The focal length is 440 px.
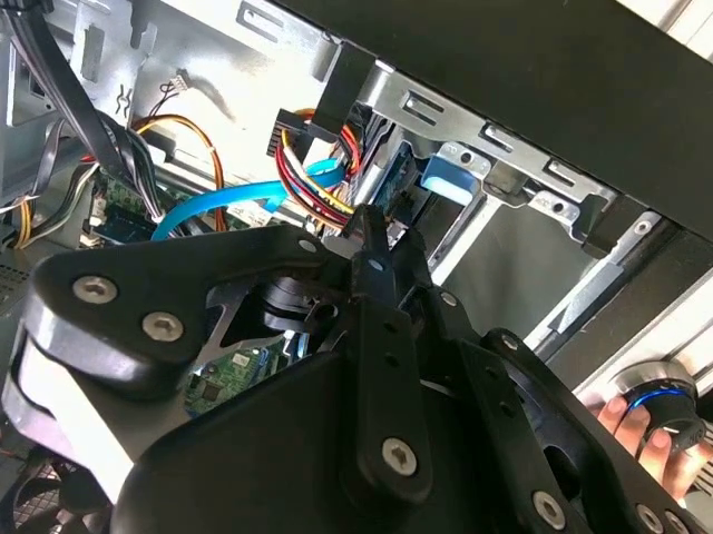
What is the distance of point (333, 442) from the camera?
6.8 centimetres

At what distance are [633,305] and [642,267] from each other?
0.045 ft

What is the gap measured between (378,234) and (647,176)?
77 mm

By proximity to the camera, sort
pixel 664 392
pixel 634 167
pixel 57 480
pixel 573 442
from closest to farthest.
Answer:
pixel 573 442
pixel 634 167
pixel 57 480
pixel 664 392

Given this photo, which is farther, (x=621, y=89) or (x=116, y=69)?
(x=116, y=69)

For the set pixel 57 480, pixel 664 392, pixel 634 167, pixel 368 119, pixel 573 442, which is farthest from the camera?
pixel 664 392

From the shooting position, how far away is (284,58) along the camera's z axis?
11.5cm

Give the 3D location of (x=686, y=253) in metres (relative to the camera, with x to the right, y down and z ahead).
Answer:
(0.102, -0.004, 0.134)

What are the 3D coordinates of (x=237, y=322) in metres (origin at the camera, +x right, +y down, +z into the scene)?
(-0.027, 0.013, 0.104)

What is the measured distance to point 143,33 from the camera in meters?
0.214

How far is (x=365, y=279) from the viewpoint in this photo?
109mm

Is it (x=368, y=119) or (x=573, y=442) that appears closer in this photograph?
(x=573, y=442)

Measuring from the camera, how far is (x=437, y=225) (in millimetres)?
156

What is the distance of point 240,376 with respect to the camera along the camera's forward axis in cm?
39.8

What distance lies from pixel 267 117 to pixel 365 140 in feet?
0.369

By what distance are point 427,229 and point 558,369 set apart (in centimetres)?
7.1

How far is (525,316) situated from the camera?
0.695ft

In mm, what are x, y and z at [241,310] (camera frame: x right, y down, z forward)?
(-27, 11, 104)

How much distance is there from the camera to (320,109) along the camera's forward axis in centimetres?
12.2

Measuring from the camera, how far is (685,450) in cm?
37.1

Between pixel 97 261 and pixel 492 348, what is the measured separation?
0.092 meters

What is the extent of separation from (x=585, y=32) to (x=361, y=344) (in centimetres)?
9.1

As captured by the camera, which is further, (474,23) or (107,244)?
(107,244)
